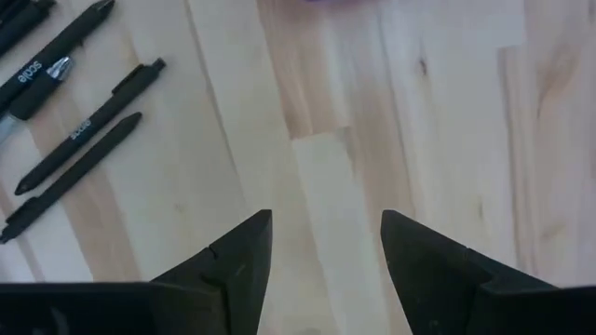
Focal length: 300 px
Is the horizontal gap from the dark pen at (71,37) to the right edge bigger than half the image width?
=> Yes
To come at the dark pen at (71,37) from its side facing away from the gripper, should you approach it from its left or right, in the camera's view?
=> Left
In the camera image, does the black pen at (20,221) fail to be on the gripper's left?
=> No
